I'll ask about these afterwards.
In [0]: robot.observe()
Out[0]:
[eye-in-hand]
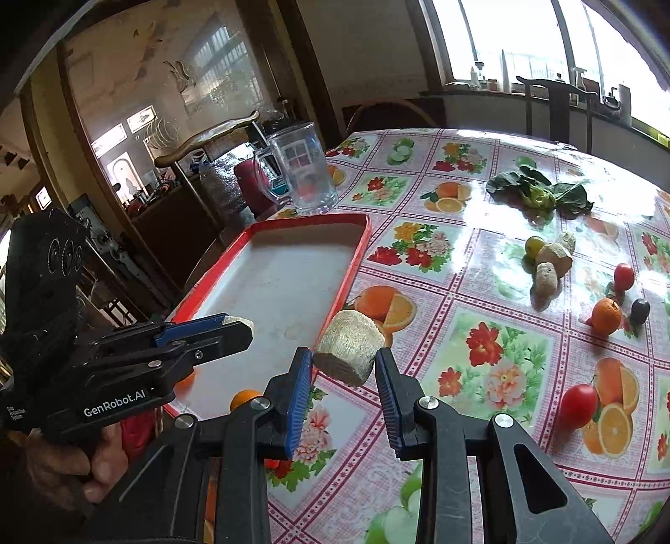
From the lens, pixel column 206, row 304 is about 13 inches away.
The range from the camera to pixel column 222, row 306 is 12 inches.
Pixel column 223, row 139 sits 28 inches from the camera.
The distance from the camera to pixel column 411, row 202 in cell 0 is 15 inches.
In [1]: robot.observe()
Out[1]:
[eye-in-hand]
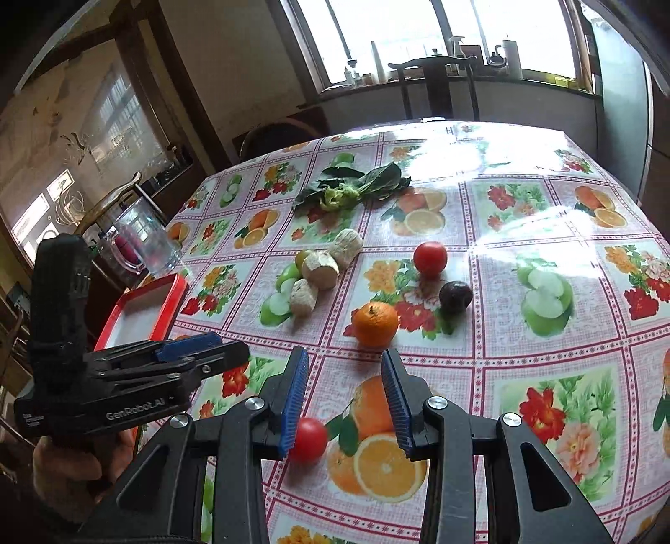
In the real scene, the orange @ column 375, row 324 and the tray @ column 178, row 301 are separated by 11 inches, point to point.
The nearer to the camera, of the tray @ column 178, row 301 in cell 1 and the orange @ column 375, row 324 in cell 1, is the orange.
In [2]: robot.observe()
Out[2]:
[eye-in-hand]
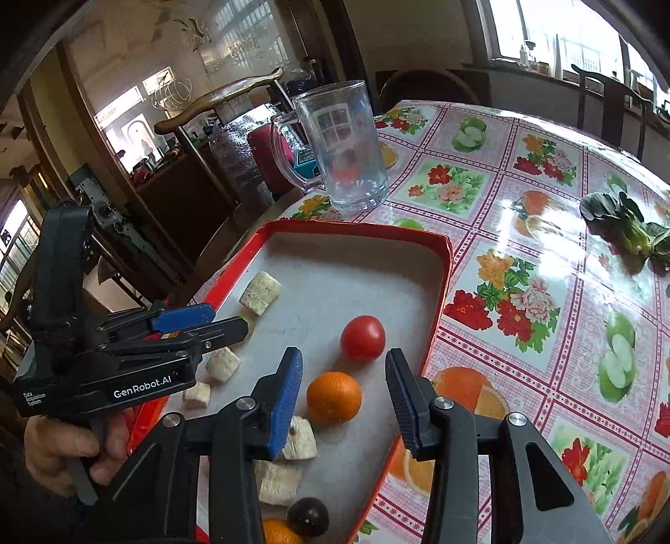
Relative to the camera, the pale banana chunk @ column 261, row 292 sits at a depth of 9 inches.
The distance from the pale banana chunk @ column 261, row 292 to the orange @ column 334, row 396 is 5 inches.
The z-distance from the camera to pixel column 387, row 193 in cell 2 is 12 inches.
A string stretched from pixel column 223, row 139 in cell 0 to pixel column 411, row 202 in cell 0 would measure 29 inches.
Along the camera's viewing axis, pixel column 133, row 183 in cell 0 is 129 inches out.
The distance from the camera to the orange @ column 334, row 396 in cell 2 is 6 inches.
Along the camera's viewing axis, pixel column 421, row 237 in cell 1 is 10 inches out.
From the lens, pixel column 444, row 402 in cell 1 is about 3 inches away.
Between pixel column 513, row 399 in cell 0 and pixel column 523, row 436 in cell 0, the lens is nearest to pixel column 523, row 436 in cell 0.
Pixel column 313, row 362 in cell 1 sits 8 inches from the camera.
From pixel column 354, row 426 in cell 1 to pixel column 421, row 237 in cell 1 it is 8 inches.
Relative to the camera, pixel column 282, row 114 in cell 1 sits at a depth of 56 inches.
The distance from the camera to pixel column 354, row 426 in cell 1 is 6 inches.
